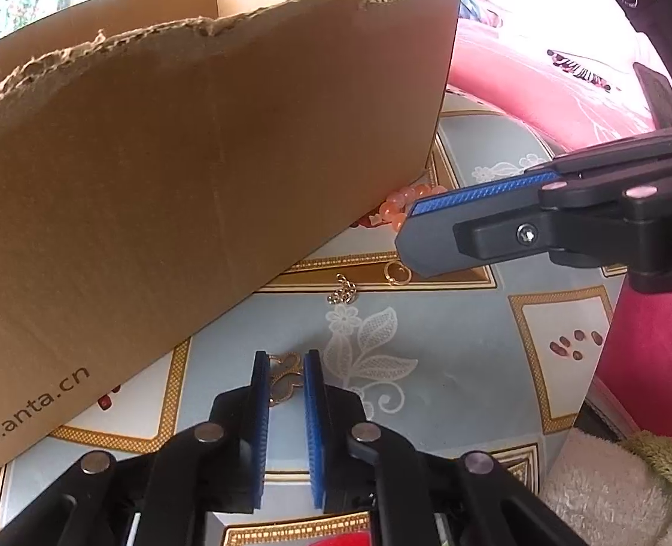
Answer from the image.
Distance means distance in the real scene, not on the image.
straight-line distance the spot at pixel 560,203 to the spot at pixel 407,85 = 0.096m
straight-line distance the spot at pixel 75,232 to the spot at pixel 566,113 = 0.354m
straight-line distance the spot at pixel 113,434 to the spot at pixel 545,132 = 0.348m
farther of the spot at pixel 75,232 and the spot at pixel 545,132 = The spot at pixel 545,132
the spot at pixel 407,85 camera depth = 0.141m
relative depth the spot at pixel 566,113 wrt the spot at pixel 316,35 = 0.168m
depth to the spot at pixel 113,434 = 0.106m
